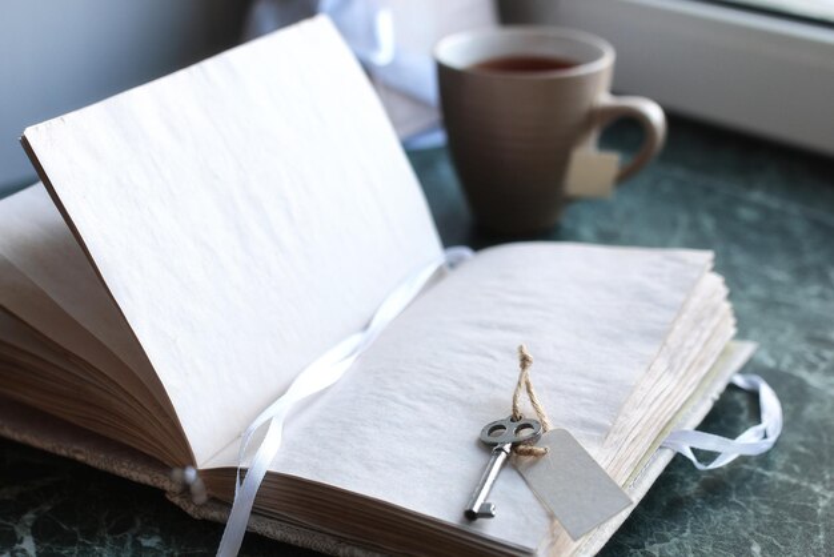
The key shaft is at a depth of 0.583 m.
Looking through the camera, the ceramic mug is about 0.826 m away.
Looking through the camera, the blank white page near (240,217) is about 0.671 m away.
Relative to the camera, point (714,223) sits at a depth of 0.907 m.
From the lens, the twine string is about 0.618 m away.
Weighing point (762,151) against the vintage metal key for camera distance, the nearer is the vintage metal key.
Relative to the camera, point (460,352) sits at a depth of 0.669 m.
